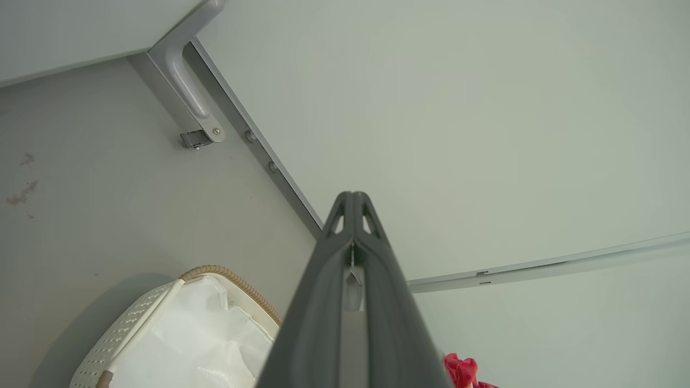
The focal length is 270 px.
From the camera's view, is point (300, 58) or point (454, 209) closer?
point (300, 58)

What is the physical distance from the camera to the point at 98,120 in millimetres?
435

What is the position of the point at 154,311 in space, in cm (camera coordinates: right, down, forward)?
(-24.7, 16.4, 32.7)

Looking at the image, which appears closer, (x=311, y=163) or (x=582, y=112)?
(x=582, y=112)

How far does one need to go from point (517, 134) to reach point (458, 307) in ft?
2.180

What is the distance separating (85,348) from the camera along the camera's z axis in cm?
33.7

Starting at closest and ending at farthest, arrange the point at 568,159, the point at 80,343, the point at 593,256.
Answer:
the point at 80,343 → the point at 568,159 → the point at 593,256

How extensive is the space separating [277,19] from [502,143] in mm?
550

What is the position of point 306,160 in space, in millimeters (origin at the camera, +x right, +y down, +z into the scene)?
(-106, -66, 709)

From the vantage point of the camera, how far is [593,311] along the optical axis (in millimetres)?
812

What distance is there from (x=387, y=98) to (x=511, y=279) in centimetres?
70.3

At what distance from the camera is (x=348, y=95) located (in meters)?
0.591

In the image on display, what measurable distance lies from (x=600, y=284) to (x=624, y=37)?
70.0 cm

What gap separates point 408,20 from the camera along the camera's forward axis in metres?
0.491

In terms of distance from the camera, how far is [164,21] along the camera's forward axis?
13.77 inches

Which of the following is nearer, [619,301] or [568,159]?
[568,159]

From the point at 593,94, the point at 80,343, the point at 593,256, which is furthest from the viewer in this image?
the point at 593,256

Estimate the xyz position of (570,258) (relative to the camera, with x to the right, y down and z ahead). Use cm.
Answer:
(64.2, 21.2, 72.7)

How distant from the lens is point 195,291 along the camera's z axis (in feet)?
1.273

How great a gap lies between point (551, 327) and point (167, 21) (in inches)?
52.84

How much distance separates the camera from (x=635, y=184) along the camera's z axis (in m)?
0.552

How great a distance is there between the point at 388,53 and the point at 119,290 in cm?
63.4

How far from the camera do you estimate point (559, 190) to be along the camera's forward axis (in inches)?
24.18
